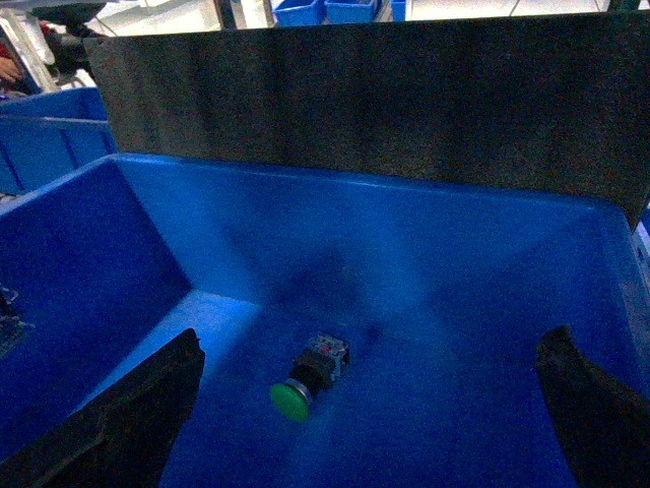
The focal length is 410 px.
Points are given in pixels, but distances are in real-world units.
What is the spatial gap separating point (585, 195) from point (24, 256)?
45.9 cm

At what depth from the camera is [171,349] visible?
88mm

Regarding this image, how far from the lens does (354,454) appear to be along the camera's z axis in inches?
12.38

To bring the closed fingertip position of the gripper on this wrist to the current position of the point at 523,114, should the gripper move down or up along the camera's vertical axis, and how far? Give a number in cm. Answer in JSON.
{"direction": "up", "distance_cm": 11.5}

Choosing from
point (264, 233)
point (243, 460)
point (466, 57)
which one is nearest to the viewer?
point (466, 57)

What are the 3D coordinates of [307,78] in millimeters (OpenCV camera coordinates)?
(-19, -135, 315)

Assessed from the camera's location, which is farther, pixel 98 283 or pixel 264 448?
pixel 98 283

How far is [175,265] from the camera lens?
18.87 inches

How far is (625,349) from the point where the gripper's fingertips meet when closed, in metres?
0.152

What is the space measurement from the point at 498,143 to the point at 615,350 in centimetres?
15.6

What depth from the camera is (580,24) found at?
0.234 meters

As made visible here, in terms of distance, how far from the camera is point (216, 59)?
33.6cm

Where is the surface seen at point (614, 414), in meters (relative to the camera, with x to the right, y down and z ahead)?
(0.052, 0.030, 0.074)

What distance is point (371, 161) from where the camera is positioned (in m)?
0.331

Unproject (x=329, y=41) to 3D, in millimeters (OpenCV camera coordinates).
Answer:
(-1, -153, 294)

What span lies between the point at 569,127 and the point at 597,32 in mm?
55

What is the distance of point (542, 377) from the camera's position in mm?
98

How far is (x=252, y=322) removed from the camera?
0.436 meters

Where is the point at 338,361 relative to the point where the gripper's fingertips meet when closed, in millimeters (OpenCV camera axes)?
(-3, 75, 260)

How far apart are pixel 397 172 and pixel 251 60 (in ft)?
0.487

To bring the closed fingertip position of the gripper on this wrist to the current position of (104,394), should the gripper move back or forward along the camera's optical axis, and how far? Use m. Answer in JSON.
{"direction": "back", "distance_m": 0.027}

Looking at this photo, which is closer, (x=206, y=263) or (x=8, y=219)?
(x=8, y=219)

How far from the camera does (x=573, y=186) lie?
0.281 metres

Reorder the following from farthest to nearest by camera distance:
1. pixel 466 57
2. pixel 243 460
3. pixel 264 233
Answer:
pixel 264 233
pixel 243 460
pixel 466 57

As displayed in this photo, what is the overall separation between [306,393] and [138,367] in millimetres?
269

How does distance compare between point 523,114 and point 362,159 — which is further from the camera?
point 362,159

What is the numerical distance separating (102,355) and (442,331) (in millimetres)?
347
